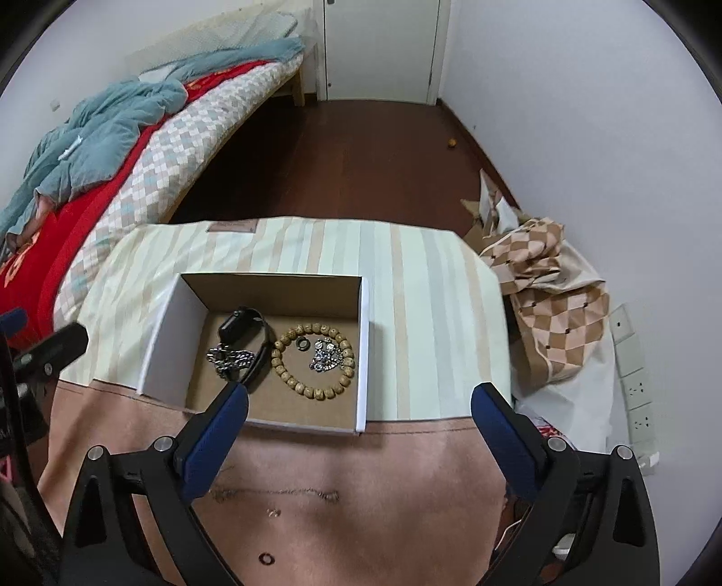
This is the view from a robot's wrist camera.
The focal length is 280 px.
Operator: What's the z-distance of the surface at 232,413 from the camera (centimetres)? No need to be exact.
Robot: 9 cm
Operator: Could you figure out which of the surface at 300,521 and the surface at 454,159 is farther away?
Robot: the surface at 454,159
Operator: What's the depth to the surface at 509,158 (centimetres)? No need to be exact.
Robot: 98 cm
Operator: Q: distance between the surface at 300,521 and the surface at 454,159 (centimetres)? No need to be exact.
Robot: 156 cm
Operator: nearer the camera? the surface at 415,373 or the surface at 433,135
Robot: the surface at 415,373
